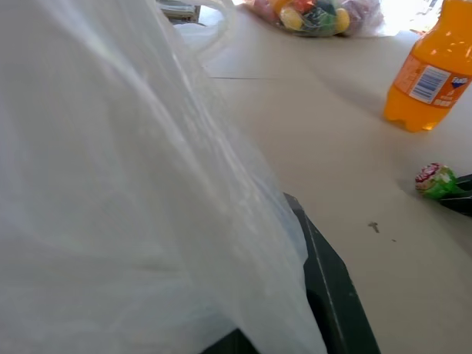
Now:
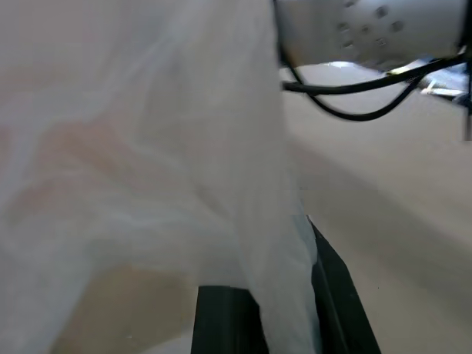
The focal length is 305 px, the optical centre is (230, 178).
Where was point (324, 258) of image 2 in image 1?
on the gripper
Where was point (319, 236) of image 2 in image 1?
on the gripper
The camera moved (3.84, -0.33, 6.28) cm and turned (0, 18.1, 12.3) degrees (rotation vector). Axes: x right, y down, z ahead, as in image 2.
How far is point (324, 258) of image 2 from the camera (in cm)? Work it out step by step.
In image 1: it moves with the camera, so can't triangulate
Estimated depth: about 6.7 cm
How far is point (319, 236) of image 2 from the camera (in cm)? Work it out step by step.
In image 1: it moves with the camera, so can't triangulate
Estimated depth: about 7.6 cm
